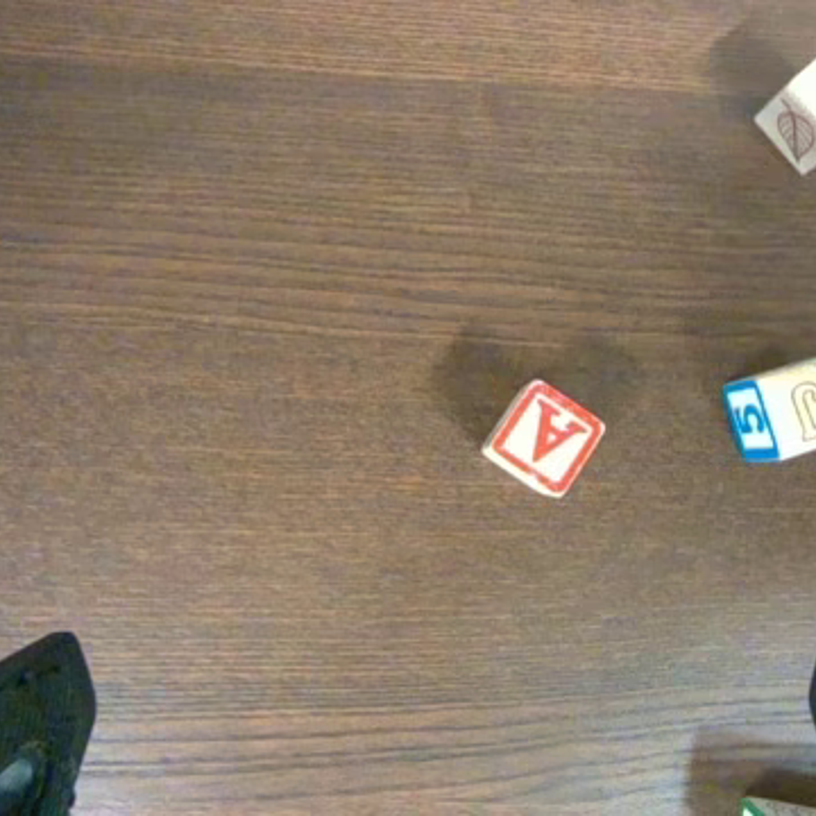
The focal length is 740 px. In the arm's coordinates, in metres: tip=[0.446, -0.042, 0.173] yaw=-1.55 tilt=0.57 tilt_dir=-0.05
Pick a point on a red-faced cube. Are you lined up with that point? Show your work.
Red-faced cube: pixel (549, 431)
Where the gripper would land: (429, 555)
Offset right in the picture ≈ 0.040 m
Offset up in the picture ≈ 0.044 m
Picture right, in the arm's axes = (cos(yaw), sin(yaw)) = (cos(-1.55), sin(-1.55)) = (0.021, -1.000)
Picture up, in the arm's axes = (-sin(yaw), cos(yaw)) = (1.000, 0.021)
Move = offset right * picture right + offset up * picture up = 0.040 * (0.021, -1.000) + 0.044 * (1.000, 0.021) = (0.045, -0.039) m
Target = tip + move = (0.446, -0.042) + (0.045, -0.039) = (0.491, -0.081) m
Length of the move = sqrt(0.045^2 + (-0.039)^2) = 0.060 m
Lined up (within 0.02 m)? 0.060 >= 0.02, so no
